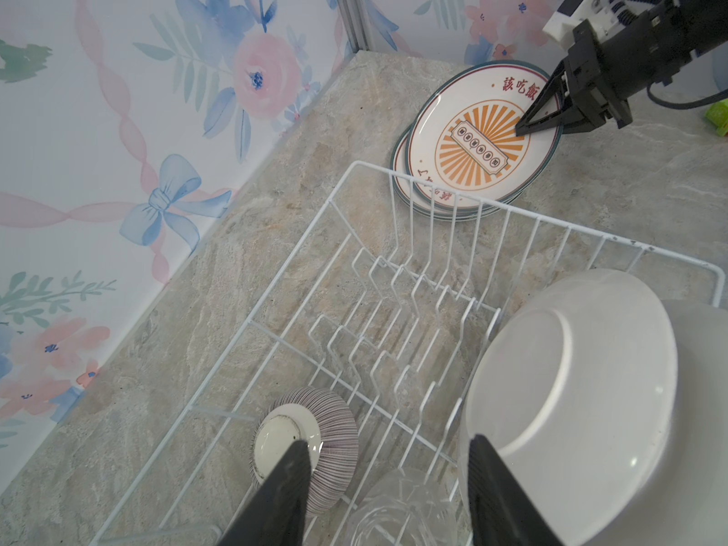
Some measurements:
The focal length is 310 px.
> what depth is pixel column 700, row 288 at
Round it. Answer in a sentence.
Pixel column 700, row 288 sits about 12 inches away.
> Which of pixel column 173, row 111 and pixel column 623, row 420 is at the greater distance from the camera? Tell me briefly.
Farther: pixel column 173, row 111
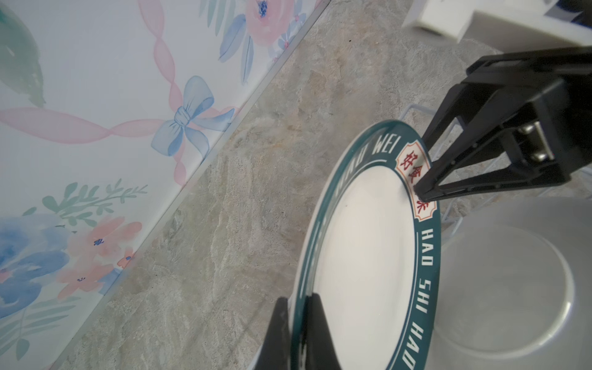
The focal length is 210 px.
> what depth is pixel column 89, row 277 at
Round it. Answer in a sentence.
Pixel column 89, row 277 sits about 14 inches away.
> Which of pixel column 454, row 167 and pixel column 364, row 38 is at the greater distance from the camera? Tell me briefly.
Farther: pixel column 364, row 38
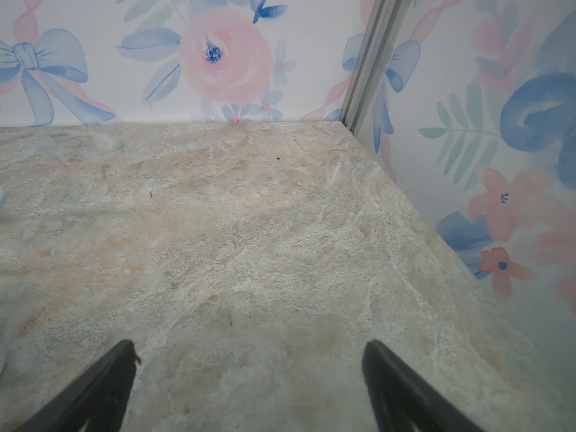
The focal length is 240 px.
> what depth is pixel column 332, row 84 at
Round it. Answer in a sentence.
Pixel column 332, row 84 sits about 18 inches away.
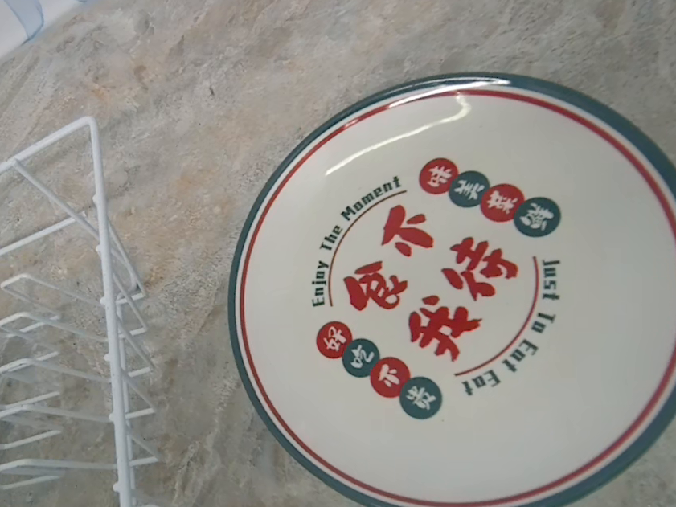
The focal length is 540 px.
> what depth is pixel column 128, row 128 at
Round it. Answer in a sentence.
Pixel column 128, row 128 sits about 16 inches away.
